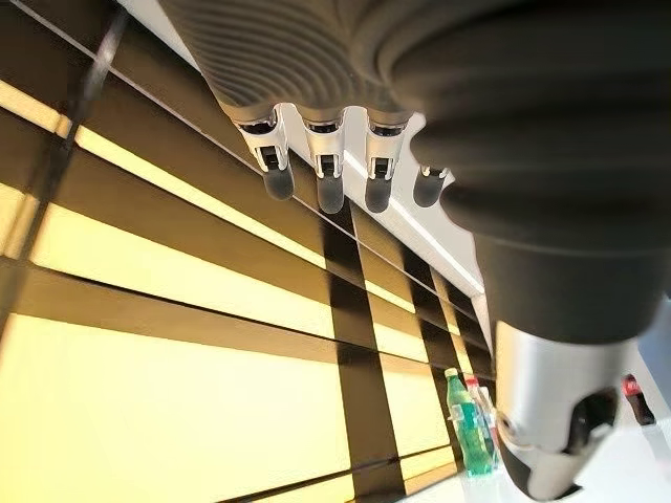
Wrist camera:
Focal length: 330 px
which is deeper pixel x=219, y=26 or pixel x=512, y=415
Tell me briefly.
Checking pixel x=219, y=26 against pixel x=512, y=415, the farther from the camera turns out to be pixel x=512, y=415.

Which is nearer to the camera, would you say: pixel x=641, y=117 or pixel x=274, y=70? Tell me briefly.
Of pixel x=641, y=117 and pixel x=274, y=70, the camera is closer to pixel x=641, y=117.

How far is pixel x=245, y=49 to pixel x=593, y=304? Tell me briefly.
The distance separating pixel x=245, y=49 and pixel x=593, y=304 is roughly 0.096 m.

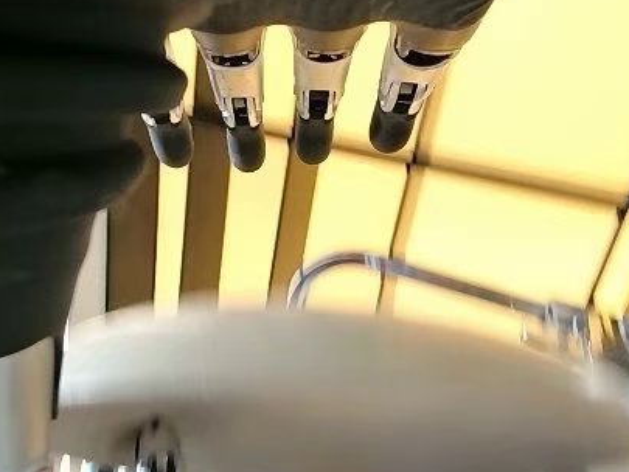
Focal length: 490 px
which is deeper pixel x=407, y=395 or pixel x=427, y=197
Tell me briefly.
Checking pixel x=407, y=395 against pixel x=427, y=197, the farther from the camera turns out to be pixel x=427, y=197.

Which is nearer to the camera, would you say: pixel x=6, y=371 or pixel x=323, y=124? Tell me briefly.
Of pixel x=6, y=371 and pixel x=323, y=124, the camera is closer to pixel x=6, y=371.

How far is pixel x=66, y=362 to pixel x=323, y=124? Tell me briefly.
The distance separating pixel x=66, y=362 and pixel x=323, y=124 is roughly 0.129 m.

